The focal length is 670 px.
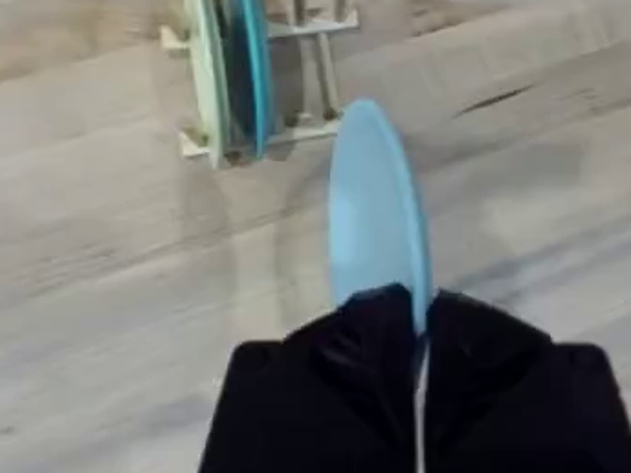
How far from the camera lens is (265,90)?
35.2 cm

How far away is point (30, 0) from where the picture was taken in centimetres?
46.1

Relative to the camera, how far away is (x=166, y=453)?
1.503 feet

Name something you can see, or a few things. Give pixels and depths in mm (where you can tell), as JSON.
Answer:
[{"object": "teal plate", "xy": [252, 52], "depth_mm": 342}, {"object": "light blue plate", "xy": [371, 209]}]

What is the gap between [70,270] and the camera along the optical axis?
459mm

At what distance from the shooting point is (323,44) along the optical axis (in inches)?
17.97

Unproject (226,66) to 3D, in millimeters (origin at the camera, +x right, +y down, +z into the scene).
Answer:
(-48, -94, 386)

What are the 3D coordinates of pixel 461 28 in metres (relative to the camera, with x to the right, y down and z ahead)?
(0.102, -0.146, 0.464)

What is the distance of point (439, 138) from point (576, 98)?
0.11 meters

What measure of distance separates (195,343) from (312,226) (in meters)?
0.11

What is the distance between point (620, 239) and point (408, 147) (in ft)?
0.56

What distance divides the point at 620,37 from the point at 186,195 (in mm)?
326

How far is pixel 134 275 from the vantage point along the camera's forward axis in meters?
0.46

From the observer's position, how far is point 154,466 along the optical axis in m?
0.46

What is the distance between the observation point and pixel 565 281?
462mm
